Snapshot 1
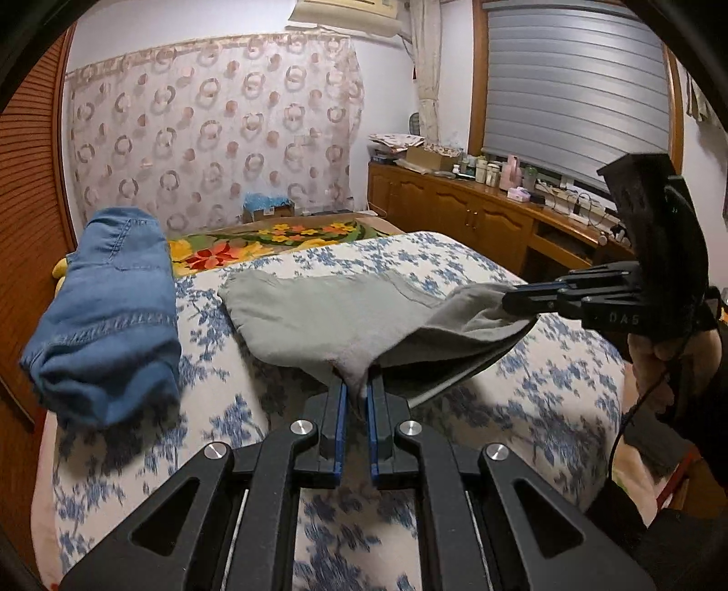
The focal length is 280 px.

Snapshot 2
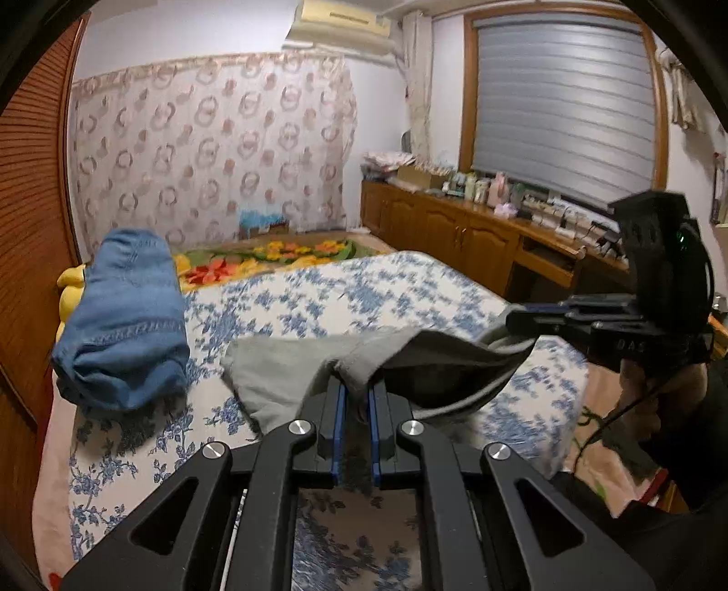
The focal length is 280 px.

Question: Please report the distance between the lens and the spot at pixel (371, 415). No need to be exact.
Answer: In this image, the depth of the spot at pixel (371, 415) is roughly 8 cm.

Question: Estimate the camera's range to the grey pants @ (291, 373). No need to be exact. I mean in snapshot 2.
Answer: Judging by eye, the grey pants @ (291, 373) are 26 cm from the camera.

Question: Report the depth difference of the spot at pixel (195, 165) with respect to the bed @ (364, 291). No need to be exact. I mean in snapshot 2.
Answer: Subtracting the depth of the bed @ (364, 291) from that of the spot at pixel (195, 165) gives 111 cm.

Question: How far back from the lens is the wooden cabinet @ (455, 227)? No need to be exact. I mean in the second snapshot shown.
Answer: The scene depth at the wooden cabinet @ (455, 227) is 160 cm.

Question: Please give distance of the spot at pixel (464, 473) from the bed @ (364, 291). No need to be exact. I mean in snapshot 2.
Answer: The segment joining the spot at pixel (464, 473) and the bed @ (364, 291) has a length of 41 cm.

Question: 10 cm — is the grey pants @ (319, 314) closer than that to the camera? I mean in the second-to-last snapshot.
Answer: No.

